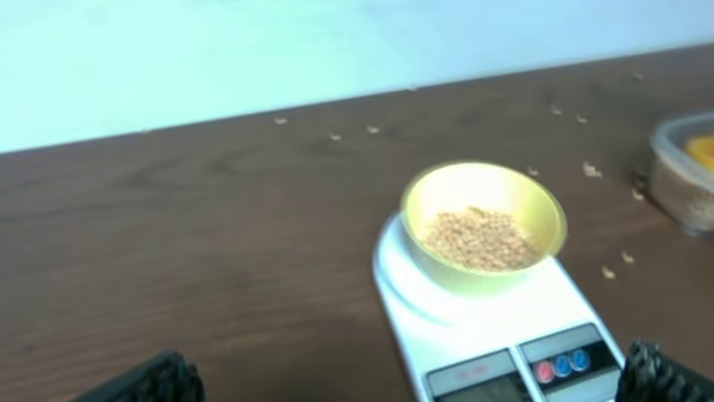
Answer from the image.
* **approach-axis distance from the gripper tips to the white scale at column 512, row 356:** 7.0 inches
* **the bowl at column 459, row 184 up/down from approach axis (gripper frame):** down by 2.8 inches
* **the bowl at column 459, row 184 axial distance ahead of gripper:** 11.4 inches
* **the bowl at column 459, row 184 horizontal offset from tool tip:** right by 1.6 inches
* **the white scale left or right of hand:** right
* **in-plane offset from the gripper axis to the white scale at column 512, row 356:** right by 2.8 inches and down by 6.2 inches
